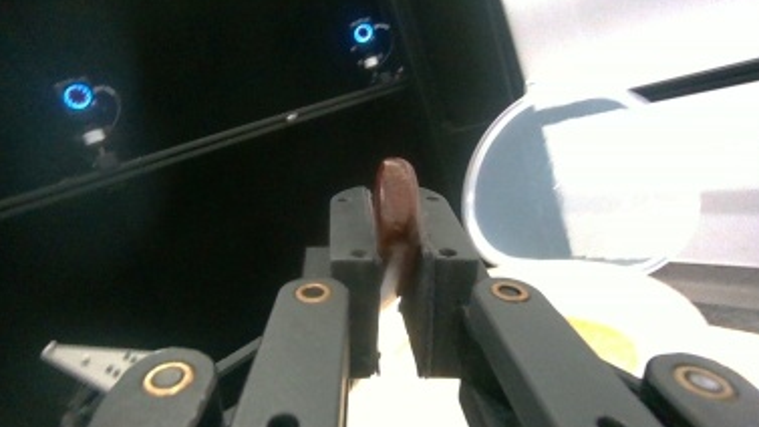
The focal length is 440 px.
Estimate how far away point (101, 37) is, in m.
1.073
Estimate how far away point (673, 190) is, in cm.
23.7
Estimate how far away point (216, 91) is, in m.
1.222
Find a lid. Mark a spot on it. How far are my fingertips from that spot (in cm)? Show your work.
Where the fingertips would meet: pixel (380, 224), depth ≈ 11.2 cm
Lid: pixel (576, 196), depth ≈ 29.1 cm
Ahead = object depth - fingertip depth = 29.1 - 11.2 = 17.9 cm
Right of the fingertips ≈ 14.6 cm
Down from the fingertips ≈ -0.8 cm
Total distance = √(ahead² + right² + down²) = √(17.9² + 14.6² + (-0.8)²) = 23.1 cm
